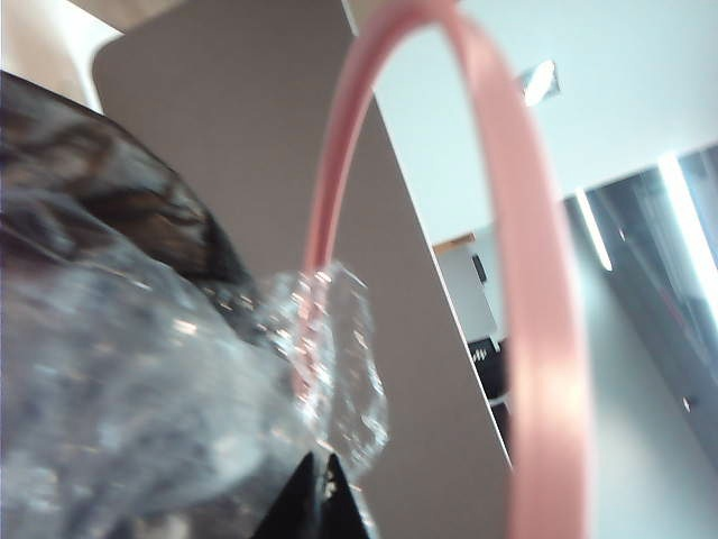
Query: Check whether the distance from the camera to pixel 693,477 is below 40ft. Answer yes or no.
Result: yes
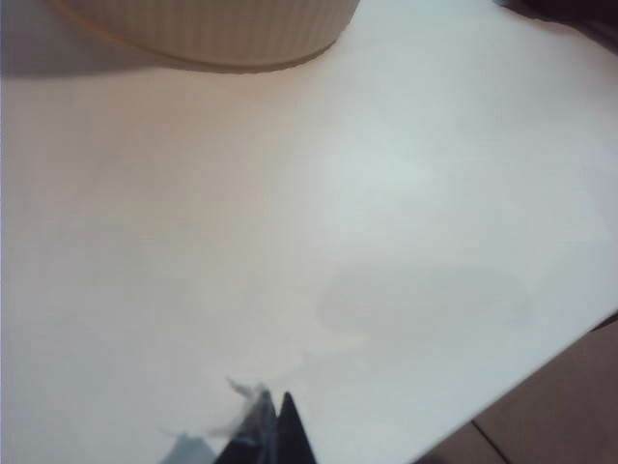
Query: Check whether the distance from the camera to pixel 163,220 is below 0.72ft. Answer yes or no.
Result: yes
